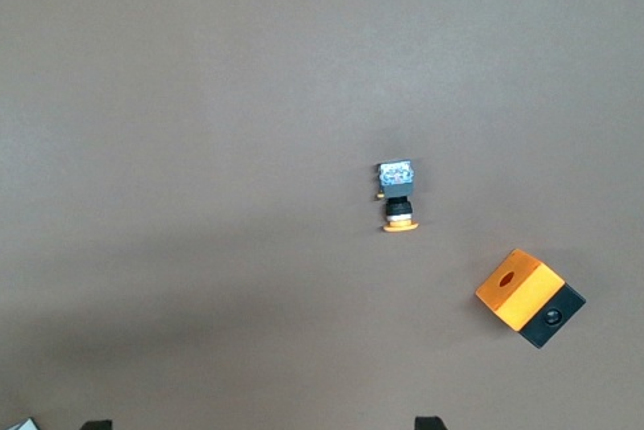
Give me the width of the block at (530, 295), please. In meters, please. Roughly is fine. 0.09 m
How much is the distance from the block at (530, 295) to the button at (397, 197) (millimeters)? 174 mm
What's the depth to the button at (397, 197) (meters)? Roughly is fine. 0.58 m
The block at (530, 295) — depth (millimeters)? 528 mm
